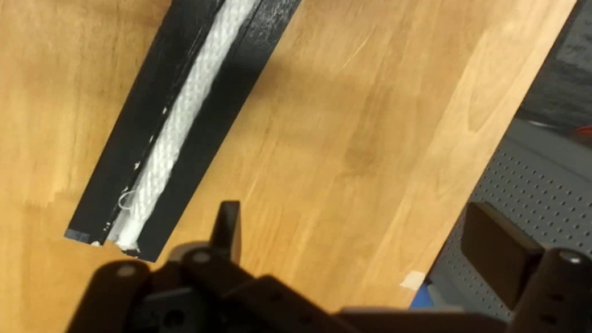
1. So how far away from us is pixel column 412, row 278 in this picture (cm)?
Roughly 46.0 centimeters.
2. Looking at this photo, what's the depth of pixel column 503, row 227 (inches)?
Roughly 5.4 inches.
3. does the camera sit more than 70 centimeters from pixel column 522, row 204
Yes.
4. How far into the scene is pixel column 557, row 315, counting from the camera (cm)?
Depth: 8.8 centimeters.
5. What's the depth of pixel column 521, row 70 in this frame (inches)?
Approximately 14.9 inches.
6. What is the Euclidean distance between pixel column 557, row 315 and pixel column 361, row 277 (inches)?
Looks like 14.4 inches.
